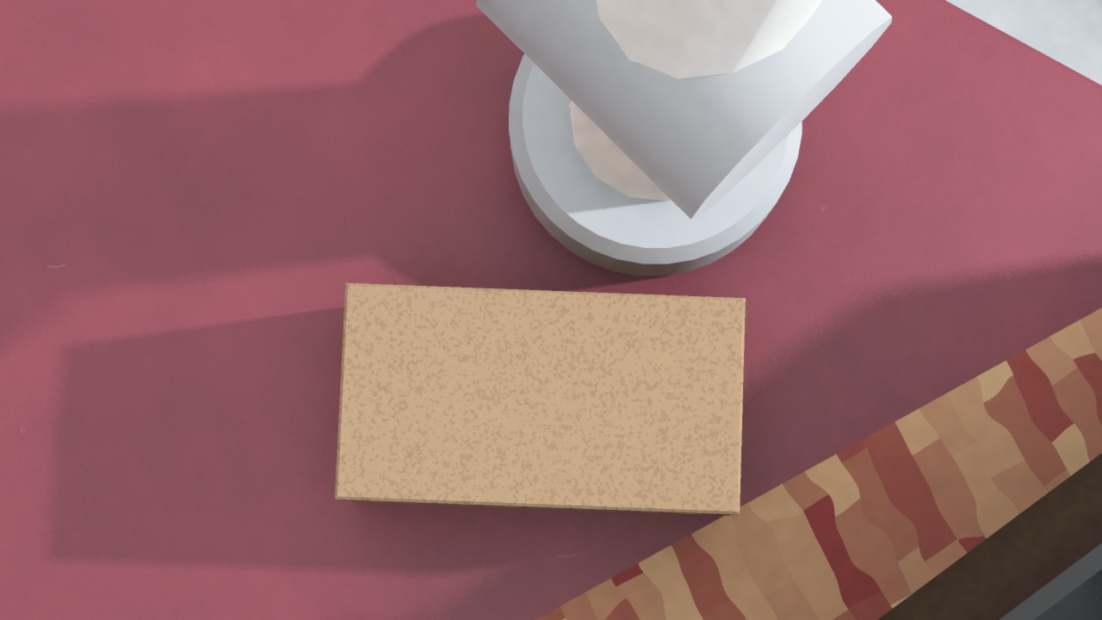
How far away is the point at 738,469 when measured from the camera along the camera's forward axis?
0.52 m

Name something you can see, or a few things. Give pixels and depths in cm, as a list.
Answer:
- box (541, 399): 52.2 cm

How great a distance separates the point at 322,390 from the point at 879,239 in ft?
0.57

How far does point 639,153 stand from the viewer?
0.43 m

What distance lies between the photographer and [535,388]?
0.52 meters

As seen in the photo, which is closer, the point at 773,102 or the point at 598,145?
the point at 773,102

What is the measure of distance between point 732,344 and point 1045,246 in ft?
0.38

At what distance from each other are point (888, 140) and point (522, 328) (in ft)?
0.45

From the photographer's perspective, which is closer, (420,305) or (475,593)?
(420,305)

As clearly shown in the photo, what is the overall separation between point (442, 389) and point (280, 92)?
119mm

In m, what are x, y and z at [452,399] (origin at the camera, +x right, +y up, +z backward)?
(-0.027, -0.024, -0.522)

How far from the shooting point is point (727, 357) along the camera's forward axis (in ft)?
1.72

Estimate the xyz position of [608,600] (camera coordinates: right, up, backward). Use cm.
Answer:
(1.7, -8.6, -56.7)

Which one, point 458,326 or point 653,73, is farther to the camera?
point 458,326

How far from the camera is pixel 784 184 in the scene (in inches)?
21.61

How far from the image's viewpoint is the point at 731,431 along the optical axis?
0.52 m

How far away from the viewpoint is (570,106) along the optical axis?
0.54 metres

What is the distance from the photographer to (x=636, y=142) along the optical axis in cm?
42.6
